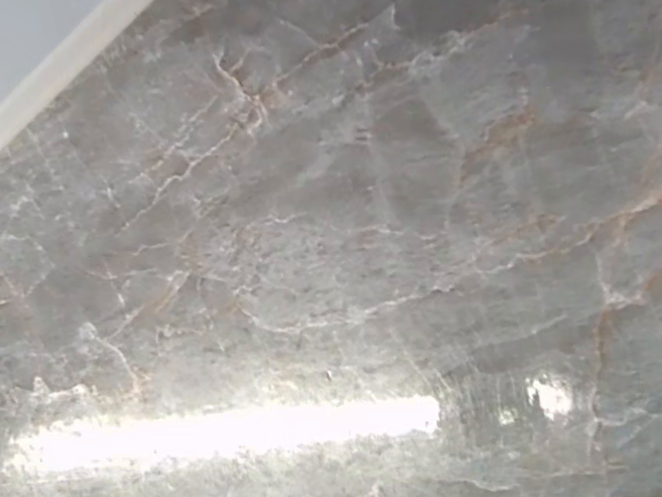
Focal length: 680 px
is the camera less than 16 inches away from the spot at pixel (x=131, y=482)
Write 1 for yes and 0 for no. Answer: 1
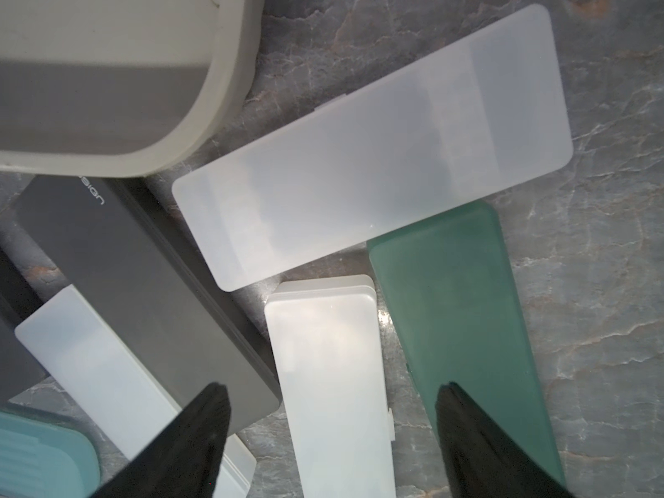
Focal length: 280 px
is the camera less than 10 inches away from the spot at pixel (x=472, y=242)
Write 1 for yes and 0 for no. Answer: 1
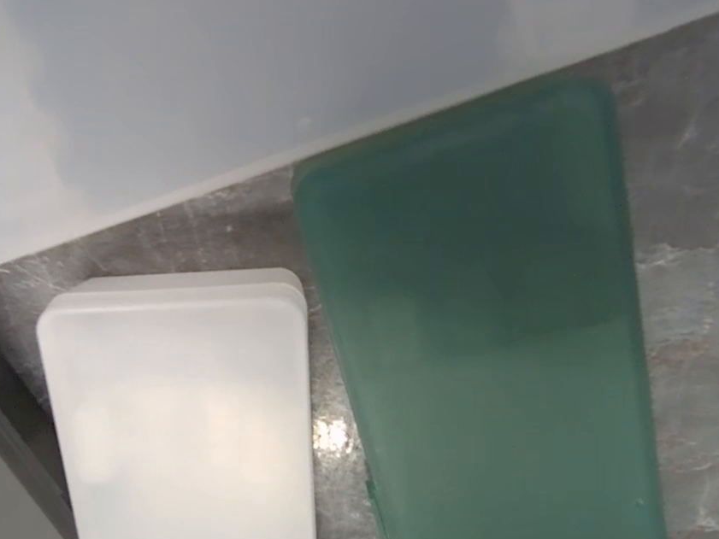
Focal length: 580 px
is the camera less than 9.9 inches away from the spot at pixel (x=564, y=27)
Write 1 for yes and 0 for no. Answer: 1
